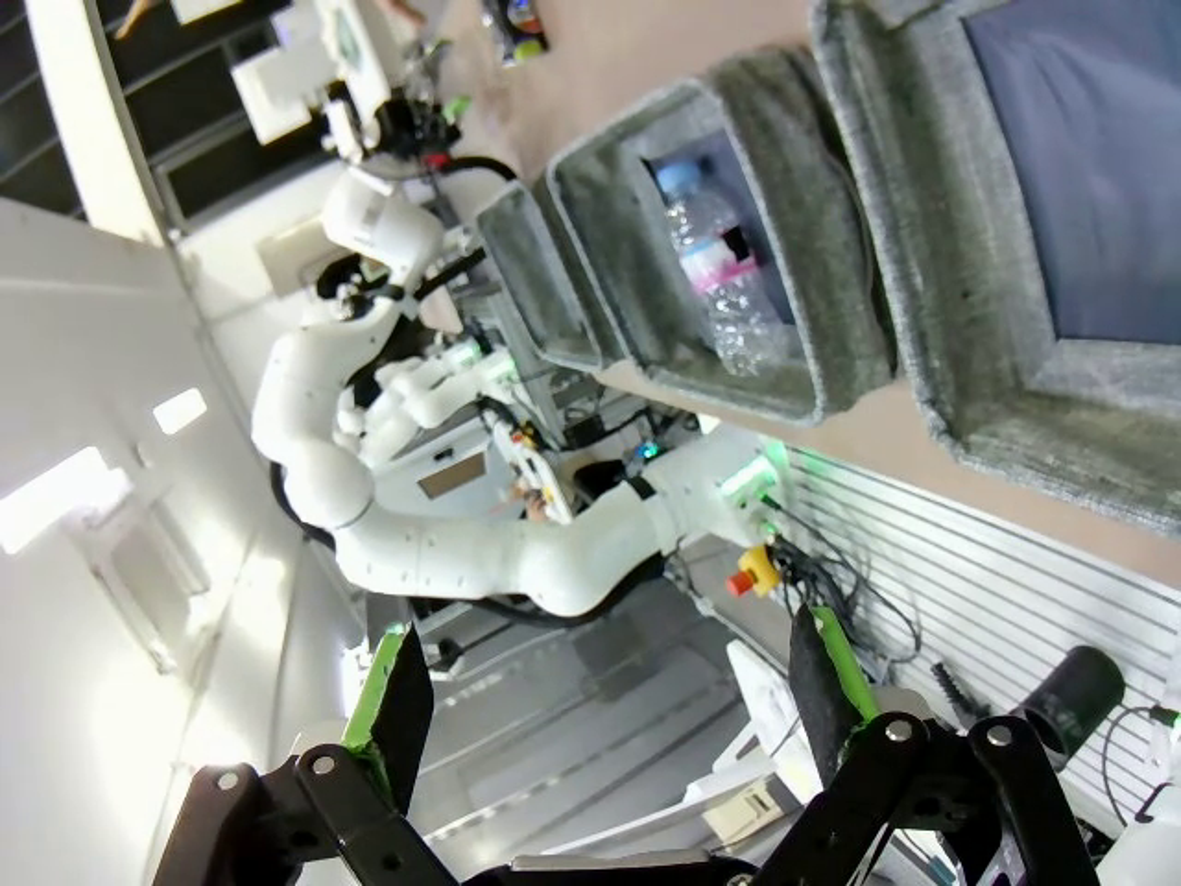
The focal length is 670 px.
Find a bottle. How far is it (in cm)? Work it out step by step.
Location: (744, 327)
Edge pixels: (673, 165), (763, 372)
Size in pixels = sqrt((763 - 673)^2 + (372 - 165)^2) = 226 px
True size ≈ 17.3 cm
Depth = focal length * true size / size in pixels = 670 * 17.3 / 226 = 51.3 cm
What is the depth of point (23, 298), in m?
2.37
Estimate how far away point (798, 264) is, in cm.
34.7
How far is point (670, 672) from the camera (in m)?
4.17
